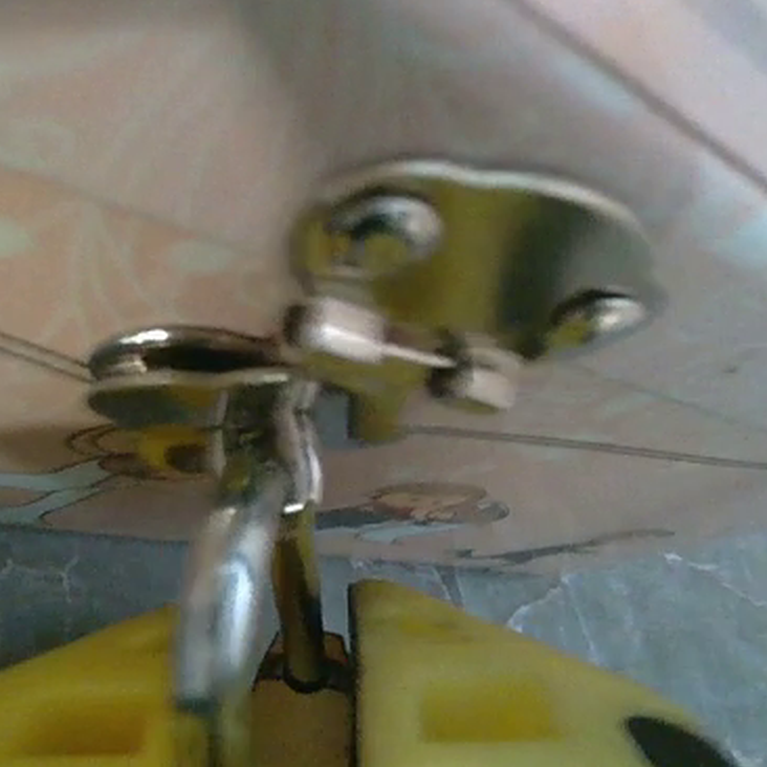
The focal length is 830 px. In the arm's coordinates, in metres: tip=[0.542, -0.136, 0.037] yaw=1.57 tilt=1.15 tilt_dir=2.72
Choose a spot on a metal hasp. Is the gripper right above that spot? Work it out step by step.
Metal hasp: pixel (466, 269)
Going straight down, the gripper lands at: (297, 629)
Offset right in the picture ≈ -0.026 m (as if seen from straight overhead; perspective puts the point's pixel right of the landing spot)
Offset up in the picture ≈ 0.013 m
Picture right, in the arm's axes = (cos(yaw), sin(yaw)) = (cos(1.57), sin(1.57)) = (0.001, 1.000)
Picture up, in the arm's axes = (-sin(yaw), cos(yaw)) = (-1.000, 0.001)
Move = offset right · picture right + offset up · picture up = -0.026 · (0.001, 1.000) + 0.013 · (-1.000, 0.001) = (-0.013, -0.026) m
New position = tip + move = (0.542, -0.136) + (-0.013, -0.026) = (0.529, -0.162) m
Length of the move = √((-0.013)² + (-0.026)²) = 0.029 m
Lined up (within 0.02 m)? 0.029 ≥ 0.02, so no
